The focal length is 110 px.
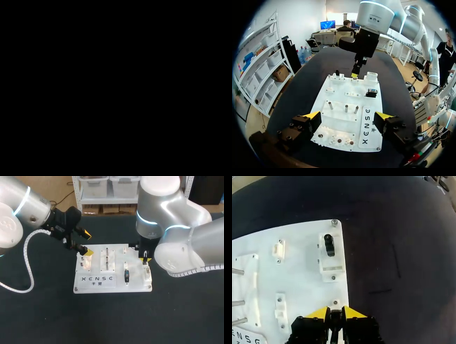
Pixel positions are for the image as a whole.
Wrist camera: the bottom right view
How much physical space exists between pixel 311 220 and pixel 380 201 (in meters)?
0.134

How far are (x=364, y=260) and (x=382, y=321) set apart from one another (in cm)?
9.4

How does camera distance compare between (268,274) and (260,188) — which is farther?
(260,188)

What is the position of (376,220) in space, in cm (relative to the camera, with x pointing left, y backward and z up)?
(-5.5, -17.5, 6.8)

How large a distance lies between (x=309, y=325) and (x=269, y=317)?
111mm

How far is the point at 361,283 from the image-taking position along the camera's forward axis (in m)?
0.149

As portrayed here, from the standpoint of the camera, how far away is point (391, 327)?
0.441 feet

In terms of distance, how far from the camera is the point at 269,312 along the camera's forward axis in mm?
125

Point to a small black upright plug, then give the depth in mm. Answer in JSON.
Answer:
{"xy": [329, 244], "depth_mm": 105}

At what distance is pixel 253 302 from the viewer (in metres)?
0.123

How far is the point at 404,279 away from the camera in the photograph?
0.503ft

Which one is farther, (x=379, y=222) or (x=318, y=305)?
(x=379, y=222)

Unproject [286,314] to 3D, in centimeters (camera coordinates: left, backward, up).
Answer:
(8.0, -12.6, -7.5)

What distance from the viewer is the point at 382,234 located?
16.9cm

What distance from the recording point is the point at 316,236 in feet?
0.512

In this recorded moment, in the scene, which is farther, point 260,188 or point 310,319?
point 260,188

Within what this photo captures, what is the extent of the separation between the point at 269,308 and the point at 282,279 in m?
0.051

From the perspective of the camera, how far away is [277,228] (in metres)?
0.157

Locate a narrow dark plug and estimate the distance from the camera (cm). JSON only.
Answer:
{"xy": [334, 329], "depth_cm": 8.3}
